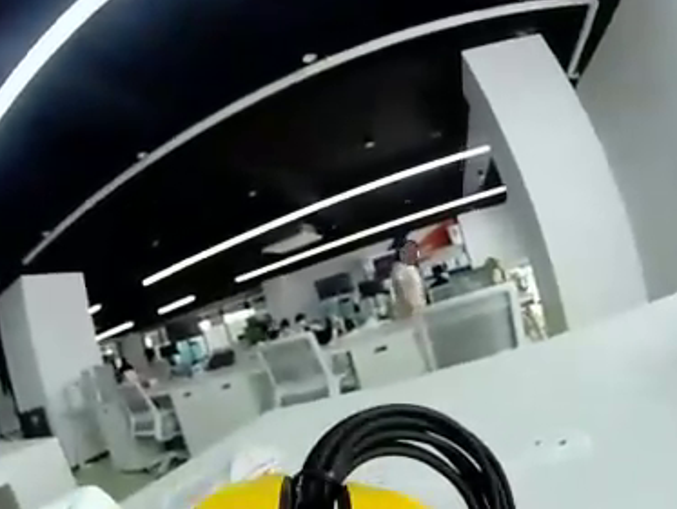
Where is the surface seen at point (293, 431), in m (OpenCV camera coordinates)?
(-0.095, 0.375, 0.751)

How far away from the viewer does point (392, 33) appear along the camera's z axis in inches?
96.87

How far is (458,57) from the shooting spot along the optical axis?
2847mm

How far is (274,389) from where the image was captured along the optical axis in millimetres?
2421

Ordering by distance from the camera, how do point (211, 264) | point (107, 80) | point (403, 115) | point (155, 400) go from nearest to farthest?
point (107, 80)
point (155, 400)
point (403, 115)
point (211, 264)

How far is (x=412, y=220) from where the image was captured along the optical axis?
4.976 metres

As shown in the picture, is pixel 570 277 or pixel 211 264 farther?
pixel 211 264

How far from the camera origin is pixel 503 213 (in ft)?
15.560

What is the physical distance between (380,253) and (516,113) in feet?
9.181

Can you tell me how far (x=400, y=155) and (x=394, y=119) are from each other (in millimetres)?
738

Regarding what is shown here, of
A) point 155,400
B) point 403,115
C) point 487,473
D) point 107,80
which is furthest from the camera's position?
point 403,115

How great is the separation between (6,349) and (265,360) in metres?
3.763

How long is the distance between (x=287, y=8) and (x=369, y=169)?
252.4cm

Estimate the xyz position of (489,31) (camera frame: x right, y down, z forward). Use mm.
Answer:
(1190, -1799, 2504)

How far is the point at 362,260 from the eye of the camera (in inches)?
197.30

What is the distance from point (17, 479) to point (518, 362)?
219.9 cm

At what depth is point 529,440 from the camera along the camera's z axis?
0.390 m

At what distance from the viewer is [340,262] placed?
5042 millimetres

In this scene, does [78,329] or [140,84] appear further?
[78,329]

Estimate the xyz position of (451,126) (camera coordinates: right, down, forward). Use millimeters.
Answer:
(1215, -1414, 3895)

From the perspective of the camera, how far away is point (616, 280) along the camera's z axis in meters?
2.223

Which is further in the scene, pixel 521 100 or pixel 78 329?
pixel 78 329

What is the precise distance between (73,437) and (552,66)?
574.0 centimetres
